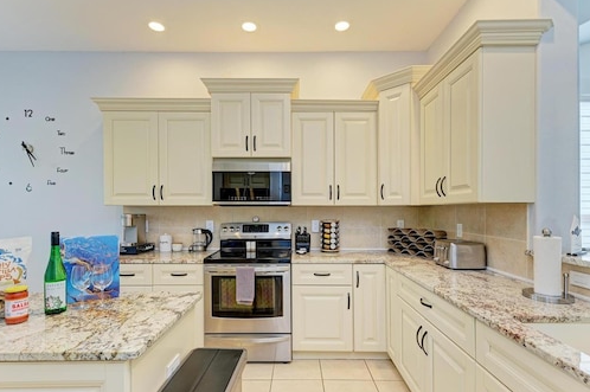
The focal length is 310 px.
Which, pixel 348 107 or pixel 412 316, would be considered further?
pixel 348 107

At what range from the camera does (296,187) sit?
9.81 ft

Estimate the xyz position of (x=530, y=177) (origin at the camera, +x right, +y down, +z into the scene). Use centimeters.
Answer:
(134, -10, 180)

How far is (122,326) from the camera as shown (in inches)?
40.7

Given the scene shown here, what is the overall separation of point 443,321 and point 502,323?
48 centimetres

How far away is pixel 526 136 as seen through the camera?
181cm

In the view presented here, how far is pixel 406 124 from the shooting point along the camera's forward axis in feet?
9.18

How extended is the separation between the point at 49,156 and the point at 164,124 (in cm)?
140

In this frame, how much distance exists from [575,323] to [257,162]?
2.42 meters

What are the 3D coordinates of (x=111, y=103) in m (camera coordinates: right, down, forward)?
(-1.74, -0.87, 2.93)

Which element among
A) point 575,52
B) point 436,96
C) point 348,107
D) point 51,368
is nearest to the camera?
point 51,368

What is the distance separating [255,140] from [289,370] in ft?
6.73

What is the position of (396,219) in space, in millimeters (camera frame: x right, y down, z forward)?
(1081, 261, 3321)

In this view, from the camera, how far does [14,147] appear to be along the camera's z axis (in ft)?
10.6

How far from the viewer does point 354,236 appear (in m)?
3.31

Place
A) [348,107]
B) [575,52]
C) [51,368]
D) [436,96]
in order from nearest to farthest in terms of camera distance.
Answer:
[51,368] → [575,52] → [436,96] → [348,107]

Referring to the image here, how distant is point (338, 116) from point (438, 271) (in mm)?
1662

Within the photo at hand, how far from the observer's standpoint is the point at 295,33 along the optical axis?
9.81ft

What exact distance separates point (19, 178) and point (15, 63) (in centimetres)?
121

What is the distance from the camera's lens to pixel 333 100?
9.93ft

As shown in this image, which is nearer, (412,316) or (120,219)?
(412,316)

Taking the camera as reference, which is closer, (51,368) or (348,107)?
(51,368)

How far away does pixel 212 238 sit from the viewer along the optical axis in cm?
327
